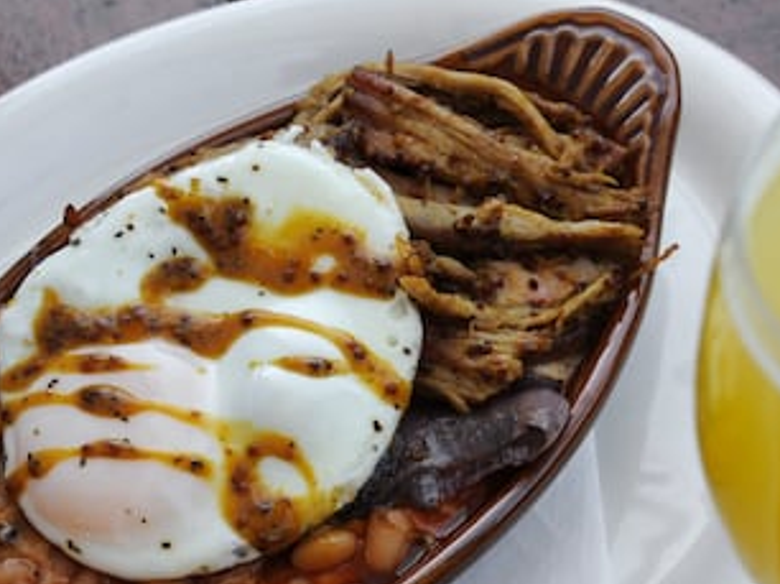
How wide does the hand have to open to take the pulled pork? about 0.078 m
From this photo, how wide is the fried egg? about 0.104 m
